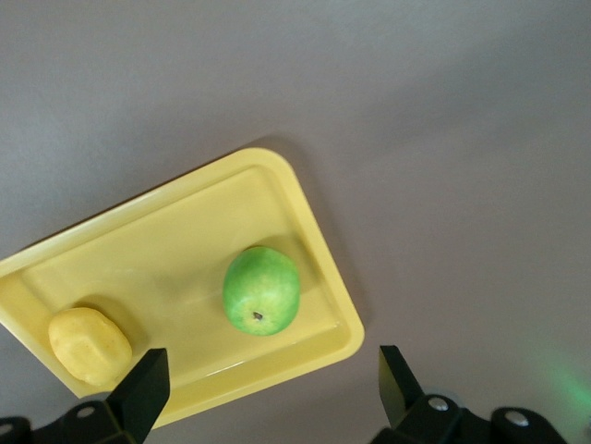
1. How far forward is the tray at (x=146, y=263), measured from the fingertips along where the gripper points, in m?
0.212
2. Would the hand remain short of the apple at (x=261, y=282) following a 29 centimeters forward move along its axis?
no
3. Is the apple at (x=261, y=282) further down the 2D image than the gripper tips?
no
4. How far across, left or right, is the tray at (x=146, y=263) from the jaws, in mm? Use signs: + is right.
-146
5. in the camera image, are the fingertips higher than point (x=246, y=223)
no
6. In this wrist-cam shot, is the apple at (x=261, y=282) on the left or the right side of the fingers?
left
